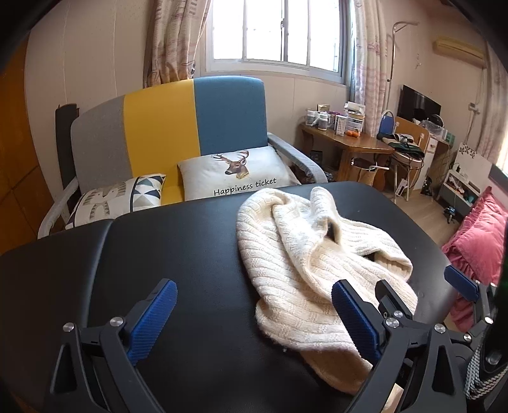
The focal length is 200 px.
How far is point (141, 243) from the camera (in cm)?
37.6
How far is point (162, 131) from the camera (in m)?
0.797
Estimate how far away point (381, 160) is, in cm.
122.5
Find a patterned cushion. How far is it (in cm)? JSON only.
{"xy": [136, 194], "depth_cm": 69.3}
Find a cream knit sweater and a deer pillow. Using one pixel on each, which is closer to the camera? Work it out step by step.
Cream knit sweater: pixel (293, 263), depth ≈ 29.4 cm
Deer pillow: pixel (258, 168), depth ≈ 83.5 cm
Depths: 29.4 < 83.5
Closer: cream knit sweater
